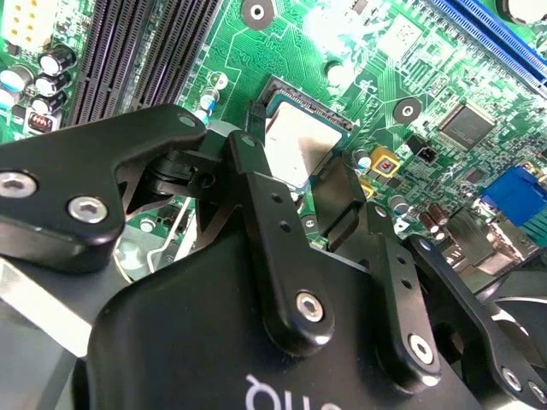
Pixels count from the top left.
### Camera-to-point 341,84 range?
The range from the camera to point 341,84 is 5.5 inches.

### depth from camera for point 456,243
Measured from the camera, point 456,243 is 7.0 inches away.

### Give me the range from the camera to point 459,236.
The depth at point 459,236 is 7.0 inches.

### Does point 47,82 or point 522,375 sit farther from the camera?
In terms of distance to the camera, between point 47,82 and point 522,375 the larger belongs to point 47,82.

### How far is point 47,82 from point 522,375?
Taking depth into account, point 47,82 and point 522,375 are 7.0 inches apart.

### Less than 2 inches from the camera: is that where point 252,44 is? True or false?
False

